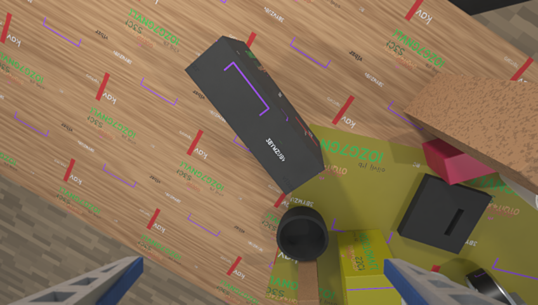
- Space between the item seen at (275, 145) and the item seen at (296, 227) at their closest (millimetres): 70 millimetres
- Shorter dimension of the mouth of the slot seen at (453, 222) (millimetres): 9 millimetres
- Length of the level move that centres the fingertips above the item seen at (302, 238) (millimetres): 180 millimetres
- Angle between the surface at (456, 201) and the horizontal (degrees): 0°
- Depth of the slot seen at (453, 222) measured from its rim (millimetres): 10 millimetres
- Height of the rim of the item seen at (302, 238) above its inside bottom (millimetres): 31 millimetres
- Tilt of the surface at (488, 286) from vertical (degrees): 18°
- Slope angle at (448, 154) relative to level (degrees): 88°
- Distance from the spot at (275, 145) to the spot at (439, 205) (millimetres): 270 millimetres
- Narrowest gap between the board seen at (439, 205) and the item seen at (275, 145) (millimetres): 157 millimetres
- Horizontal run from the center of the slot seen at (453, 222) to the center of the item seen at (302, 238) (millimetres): 216 millimetres
